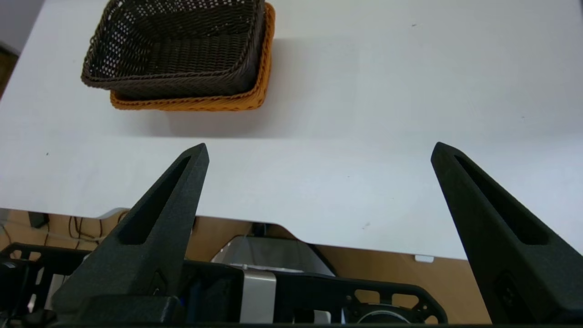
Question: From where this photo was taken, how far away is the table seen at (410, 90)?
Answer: 48.2 cm

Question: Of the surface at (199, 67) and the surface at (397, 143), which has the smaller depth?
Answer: the surface at (397, 143)

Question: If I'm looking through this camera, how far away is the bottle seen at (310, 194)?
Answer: no bottle in this image

